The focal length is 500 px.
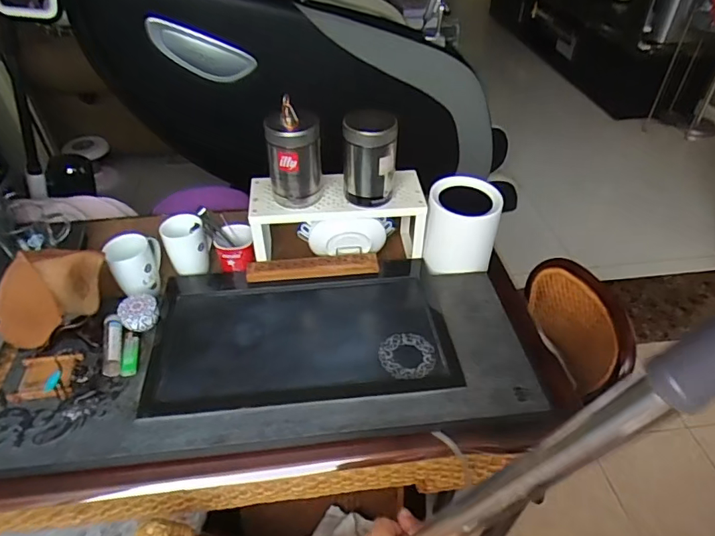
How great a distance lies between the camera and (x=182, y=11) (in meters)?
1.186

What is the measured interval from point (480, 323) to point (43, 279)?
662 millimetres

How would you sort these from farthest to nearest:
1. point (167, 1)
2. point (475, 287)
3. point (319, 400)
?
point (167, 1)
point (475, 287)
point (319, 400)

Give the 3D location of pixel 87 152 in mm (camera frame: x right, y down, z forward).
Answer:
(-1169, -500, 2164)

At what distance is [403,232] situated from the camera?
3.543 feet

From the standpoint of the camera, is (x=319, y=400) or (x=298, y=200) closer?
(x=319, y=400)

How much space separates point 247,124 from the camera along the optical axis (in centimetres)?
146.1

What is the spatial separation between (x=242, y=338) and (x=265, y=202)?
0.787ft

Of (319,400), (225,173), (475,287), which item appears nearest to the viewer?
(319,400)

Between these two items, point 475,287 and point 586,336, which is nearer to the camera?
point 475,287

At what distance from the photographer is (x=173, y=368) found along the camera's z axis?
0.783 m

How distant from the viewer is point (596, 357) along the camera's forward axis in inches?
39.79

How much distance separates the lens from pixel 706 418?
1.387 meters

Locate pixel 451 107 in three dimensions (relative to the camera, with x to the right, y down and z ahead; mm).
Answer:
(304, -516, 1608)

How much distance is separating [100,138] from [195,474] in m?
1.920

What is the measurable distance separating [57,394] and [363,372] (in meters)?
0.440

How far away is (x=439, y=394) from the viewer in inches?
28.91

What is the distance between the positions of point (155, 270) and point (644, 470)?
1.320m

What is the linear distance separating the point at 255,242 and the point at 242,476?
1.286 feet

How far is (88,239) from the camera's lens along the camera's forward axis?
3.438ft

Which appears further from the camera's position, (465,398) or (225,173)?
(225,173)

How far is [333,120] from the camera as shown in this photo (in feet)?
4.857

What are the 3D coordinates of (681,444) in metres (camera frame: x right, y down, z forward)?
(0.886, 0.483, 1.367)
